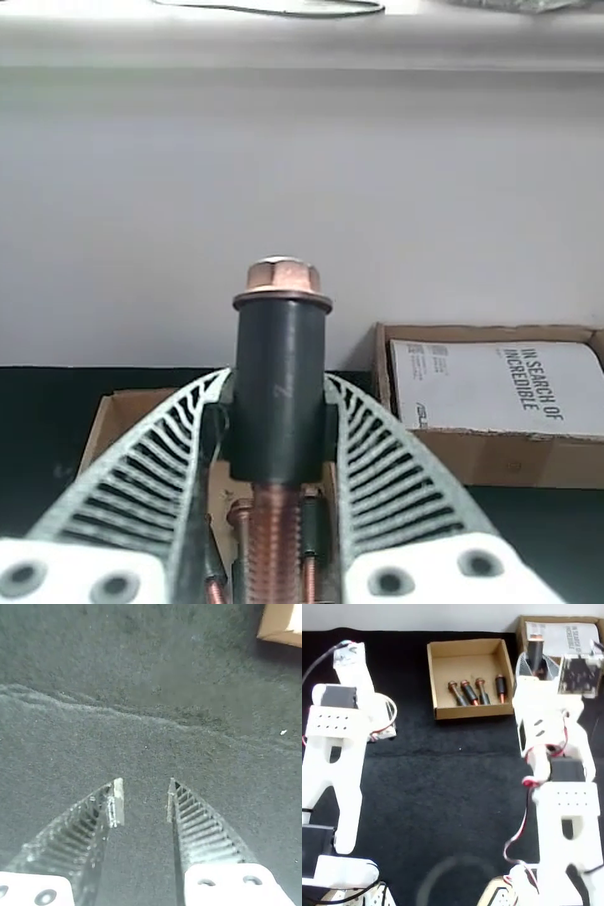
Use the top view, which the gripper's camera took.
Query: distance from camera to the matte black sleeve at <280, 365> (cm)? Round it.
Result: 12 cm from the camera.
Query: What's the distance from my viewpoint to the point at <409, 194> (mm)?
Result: It's roughly 381 mm from the lens.
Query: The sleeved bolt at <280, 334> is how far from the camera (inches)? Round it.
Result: Roughly 5 in.
